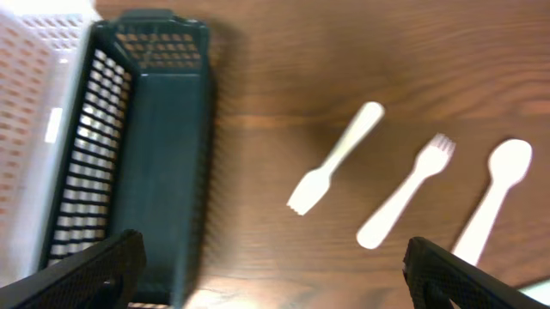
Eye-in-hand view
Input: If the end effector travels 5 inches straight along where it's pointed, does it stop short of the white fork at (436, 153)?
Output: yes
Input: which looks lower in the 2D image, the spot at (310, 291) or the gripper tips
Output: The spot at (310, 291) is lower in the 2D image.
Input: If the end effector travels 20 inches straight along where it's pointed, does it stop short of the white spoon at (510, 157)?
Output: no
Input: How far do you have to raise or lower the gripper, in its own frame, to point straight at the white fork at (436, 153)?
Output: The TCP, moving up or down in the tool frame to center on the white fork at (436, 153), needs to go 62 millimeters down.
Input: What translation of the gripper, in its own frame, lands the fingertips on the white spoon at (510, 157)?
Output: Move the gripper 269 millimeters right, 63 millimeters down and 213 millimeters forward.
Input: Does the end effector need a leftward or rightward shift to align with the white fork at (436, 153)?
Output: Looks like right.
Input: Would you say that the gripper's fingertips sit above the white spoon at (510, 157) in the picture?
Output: No.
